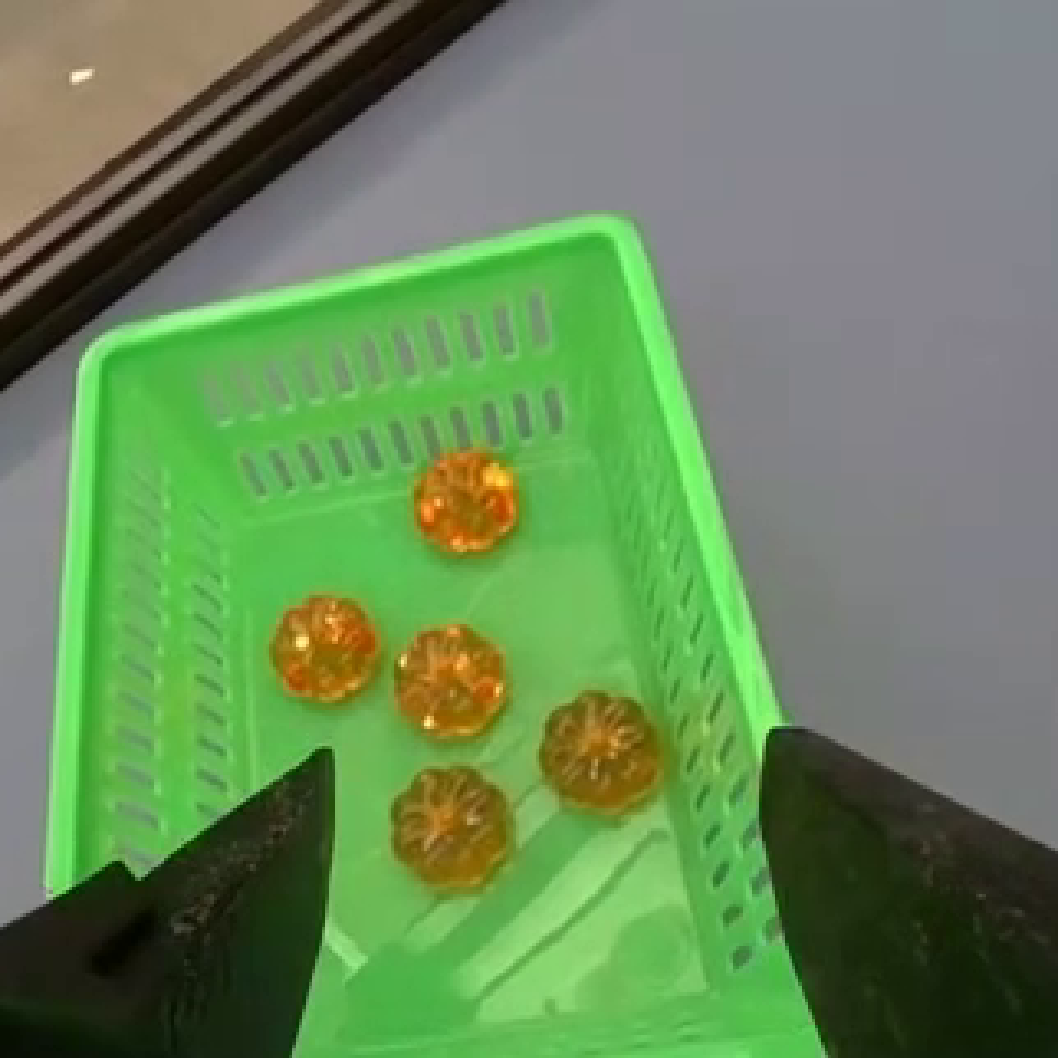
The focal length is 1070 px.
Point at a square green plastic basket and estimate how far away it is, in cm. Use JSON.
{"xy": [133, 593], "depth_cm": 20.7}
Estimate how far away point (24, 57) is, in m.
1.740
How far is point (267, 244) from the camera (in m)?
0.310
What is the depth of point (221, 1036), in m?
0.074
